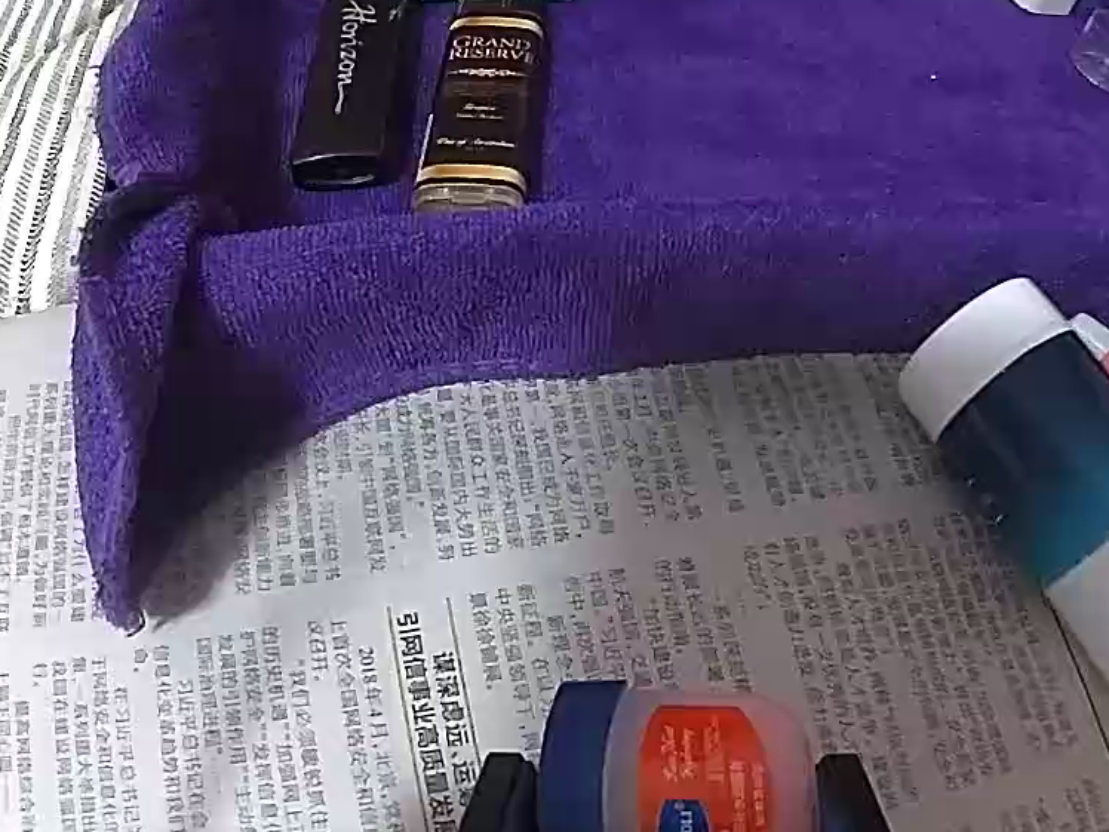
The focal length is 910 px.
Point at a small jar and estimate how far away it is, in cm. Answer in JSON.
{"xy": [672, 800], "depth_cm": 10.7}
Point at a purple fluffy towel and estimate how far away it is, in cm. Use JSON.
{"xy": [804, 123], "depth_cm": 20.5}
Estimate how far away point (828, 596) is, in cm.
16.0
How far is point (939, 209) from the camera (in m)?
0.15
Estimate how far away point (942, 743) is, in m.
0.15
